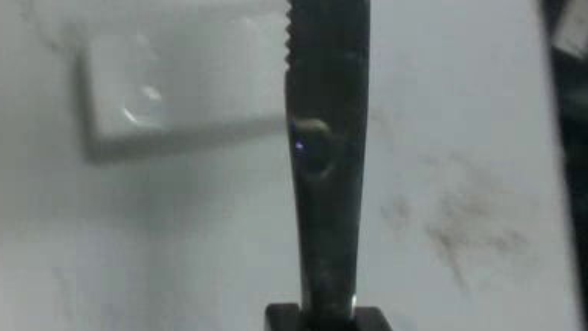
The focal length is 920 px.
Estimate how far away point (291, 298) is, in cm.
27.9
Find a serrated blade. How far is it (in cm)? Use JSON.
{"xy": [328, 72], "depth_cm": 16.4}
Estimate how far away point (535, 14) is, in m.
0.28
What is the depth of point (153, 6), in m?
0.27
